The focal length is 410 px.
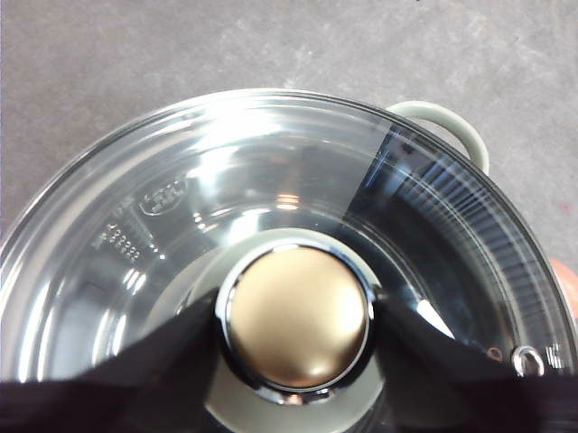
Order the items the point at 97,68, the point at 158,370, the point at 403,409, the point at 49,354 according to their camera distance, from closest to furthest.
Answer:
the point at 158,370 → the point at 403,409 → the point at 49,354 → the point at 97,68

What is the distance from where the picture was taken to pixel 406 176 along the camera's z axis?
0.702 feet

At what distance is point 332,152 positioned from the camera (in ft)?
0.72

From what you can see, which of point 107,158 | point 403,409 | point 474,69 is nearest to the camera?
point 403,409

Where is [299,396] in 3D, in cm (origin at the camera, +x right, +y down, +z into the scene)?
(0.1, 4.3, 9.9)

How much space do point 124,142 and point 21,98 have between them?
23.9cm

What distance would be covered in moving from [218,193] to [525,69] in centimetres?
36.5

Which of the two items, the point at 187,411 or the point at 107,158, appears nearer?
the point at 187,411

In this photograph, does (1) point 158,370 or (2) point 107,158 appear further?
(2) point 107,158

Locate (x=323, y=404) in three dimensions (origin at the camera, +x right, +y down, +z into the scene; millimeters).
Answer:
(8, 53, 116)

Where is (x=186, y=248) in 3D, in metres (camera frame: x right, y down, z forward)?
(-0.056, 0.016, 0.211)

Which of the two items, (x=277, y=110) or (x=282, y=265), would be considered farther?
(x=277, y=110)

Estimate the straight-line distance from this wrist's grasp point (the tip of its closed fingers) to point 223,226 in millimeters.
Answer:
104

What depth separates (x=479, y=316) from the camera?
20.3 cm

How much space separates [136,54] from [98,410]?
388 mm

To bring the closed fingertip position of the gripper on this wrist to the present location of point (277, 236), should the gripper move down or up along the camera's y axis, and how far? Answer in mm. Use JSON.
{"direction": "up", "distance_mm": 24}

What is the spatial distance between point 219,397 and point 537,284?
15.0cm

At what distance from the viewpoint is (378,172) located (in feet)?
0.72

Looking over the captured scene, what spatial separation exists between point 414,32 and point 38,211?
15.28 inches

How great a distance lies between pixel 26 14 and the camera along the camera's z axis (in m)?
0.40

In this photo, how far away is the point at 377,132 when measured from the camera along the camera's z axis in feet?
0.70

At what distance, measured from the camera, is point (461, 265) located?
0.21m

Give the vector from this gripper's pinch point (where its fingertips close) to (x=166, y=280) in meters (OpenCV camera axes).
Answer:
(-0.066, 0.002, 0.084)

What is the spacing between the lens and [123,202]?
0.19m

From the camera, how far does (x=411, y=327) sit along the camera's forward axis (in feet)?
0.33

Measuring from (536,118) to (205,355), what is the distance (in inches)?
15.81

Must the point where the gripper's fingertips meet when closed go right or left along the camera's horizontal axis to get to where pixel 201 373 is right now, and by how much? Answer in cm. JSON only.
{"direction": "left", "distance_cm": 2.6}
